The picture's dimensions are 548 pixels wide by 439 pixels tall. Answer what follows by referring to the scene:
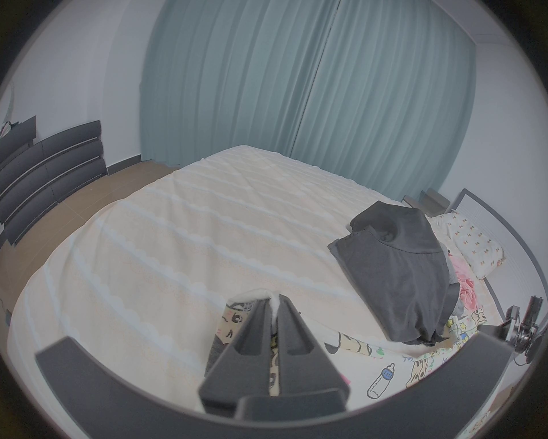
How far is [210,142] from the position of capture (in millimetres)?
1203

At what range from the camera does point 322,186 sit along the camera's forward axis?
0.61m

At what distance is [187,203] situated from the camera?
0.987 feet

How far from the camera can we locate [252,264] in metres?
0.22

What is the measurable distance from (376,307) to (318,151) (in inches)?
47.31

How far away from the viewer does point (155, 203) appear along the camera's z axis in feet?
0.89

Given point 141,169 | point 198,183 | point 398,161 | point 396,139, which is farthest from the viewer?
point 141,169

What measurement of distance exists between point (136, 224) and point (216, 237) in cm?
15.9

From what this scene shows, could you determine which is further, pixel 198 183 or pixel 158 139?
pixel 158 139

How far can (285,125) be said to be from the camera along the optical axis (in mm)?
1061

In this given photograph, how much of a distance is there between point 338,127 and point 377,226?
1094 millimetres

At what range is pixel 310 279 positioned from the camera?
22.8cm

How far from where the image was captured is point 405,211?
0.837 feet

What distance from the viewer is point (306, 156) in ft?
3.86

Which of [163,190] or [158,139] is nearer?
[163,190]

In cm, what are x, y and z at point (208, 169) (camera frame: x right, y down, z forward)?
(-22.9, -17.6, 47.8)

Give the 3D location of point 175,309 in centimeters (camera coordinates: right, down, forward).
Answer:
(-11.4, 10.5, 13.7)

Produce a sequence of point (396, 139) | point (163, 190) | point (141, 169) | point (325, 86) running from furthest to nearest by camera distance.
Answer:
1. point (141, 169)
2. point (396, 139)
3. point (325, 86)
4. point (163, 190)

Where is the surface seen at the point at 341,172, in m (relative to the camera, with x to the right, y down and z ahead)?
(0.592, -0.410, 1.205)

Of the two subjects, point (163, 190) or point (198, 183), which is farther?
point (198, 183)

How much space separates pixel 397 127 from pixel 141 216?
1.67 m

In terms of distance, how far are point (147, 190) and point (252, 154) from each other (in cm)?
57.5

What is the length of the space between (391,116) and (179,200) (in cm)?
153.8
